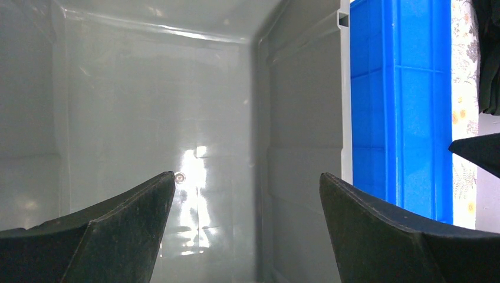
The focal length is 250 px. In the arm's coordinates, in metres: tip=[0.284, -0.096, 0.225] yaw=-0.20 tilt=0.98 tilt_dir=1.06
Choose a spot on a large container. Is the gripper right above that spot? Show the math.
Large container: pixel (193, 88)
Going straight down, the gripper lands at: (183, 162)
Gap right in the image ≈ 0.013 m
Gap up in the image ≈ 0.104 m
Image right, in the arm's axes = (cos(yaw), sin(yaw)) = (cos(-0.20), sin(-0.20)) = (0.980, -0.199)
Image up, in the arm's axes = (-sin(yaw), cos(yaw)) = (0.199, 0.980)
Move = gap right · image right + gap up · image up = 0.013 · (0.980, -0.199) + 0.104 · (0.199, 0.980) = (0.033, 0.099) m
Goal = tip + move = (0.284, -0.096) + (0.033, 0.099) = (0.317, 0.003) m
Distance to move = √(0.033² + 0.099²) = 0.104 m
Lined up (within 0.02 m)? 0.104 ≥ 0.02, so no
